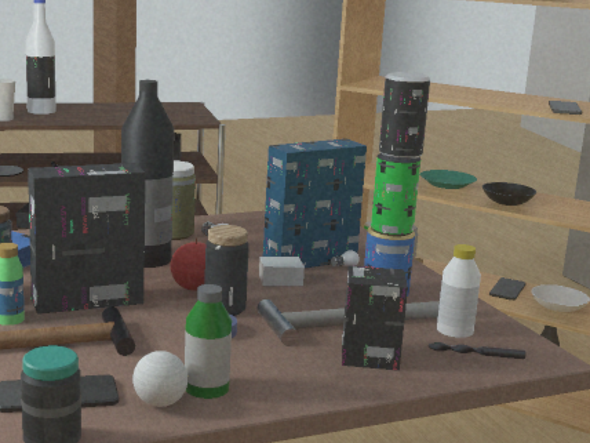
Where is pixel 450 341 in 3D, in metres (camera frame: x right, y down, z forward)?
(0.221, 0.172, 1.397)

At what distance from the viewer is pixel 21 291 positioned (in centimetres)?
134.2

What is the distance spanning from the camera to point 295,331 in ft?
4.394

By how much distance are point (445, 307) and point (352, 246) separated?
1.034 feet

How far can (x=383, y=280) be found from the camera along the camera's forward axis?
1276 mm

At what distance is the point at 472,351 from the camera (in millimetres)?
1357

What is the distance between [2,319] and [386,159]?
61.8cm

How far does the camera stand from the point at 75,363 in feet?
3.342

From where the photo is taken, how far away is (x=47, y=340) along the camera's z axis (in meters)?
1.272

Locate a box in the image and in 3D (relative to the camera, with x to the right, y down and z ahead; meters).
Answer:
(281, 271), at (-0.022, 0.081, 1.553)

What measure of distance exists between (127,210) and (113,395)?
33.6cm

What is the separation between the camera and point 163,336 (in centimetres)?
134.5

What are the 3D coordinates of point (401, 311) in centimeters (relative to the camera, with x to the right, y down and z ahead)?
(13.9, 11.7, 126.8)

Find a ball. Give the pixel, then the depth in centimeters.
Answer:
[160,378], 111.4 centimeters

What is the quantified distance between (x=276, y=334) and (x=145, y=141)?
405 mm

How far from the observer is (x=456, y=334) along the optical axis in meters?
1.412
